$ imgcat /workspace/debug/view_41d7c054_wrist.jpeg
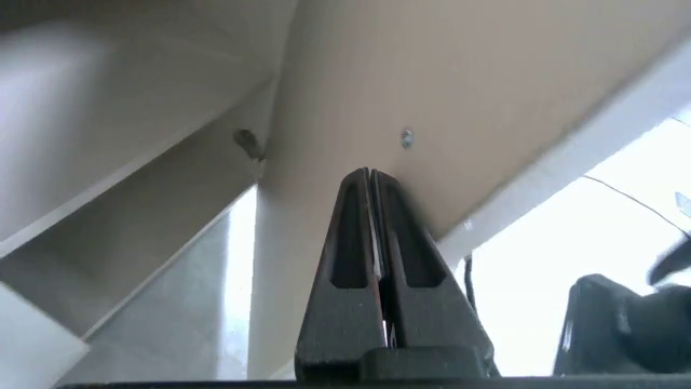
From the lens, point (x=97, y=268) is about 553 mm away.
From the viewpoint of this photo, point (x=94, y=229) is 579 mm away.
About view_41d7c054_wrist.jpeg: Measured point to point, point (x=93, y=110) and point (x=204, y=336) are 452 mm apart.
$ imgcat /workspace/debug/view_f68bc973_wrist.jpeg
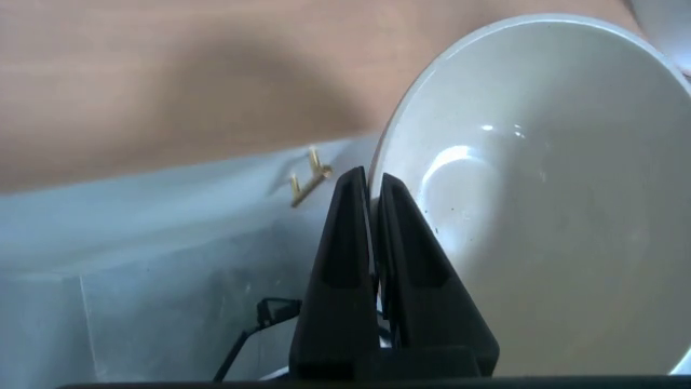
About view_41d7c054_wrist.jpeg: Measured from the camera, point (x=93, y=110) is 394 mm away.
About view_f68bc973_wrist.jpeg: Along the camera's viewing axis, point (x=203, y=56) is 220 mm out.
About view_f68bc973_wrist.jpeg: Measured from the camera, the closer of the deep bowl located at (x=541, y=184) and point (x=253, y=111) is the deep bowl located at (x=541, y=184).
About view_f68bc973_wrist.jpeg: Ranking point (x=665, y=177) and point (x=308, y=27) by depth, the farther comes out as point (x=308, y=27).
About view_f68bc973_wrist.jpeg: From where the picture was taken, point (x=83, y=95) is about 189 mm away.
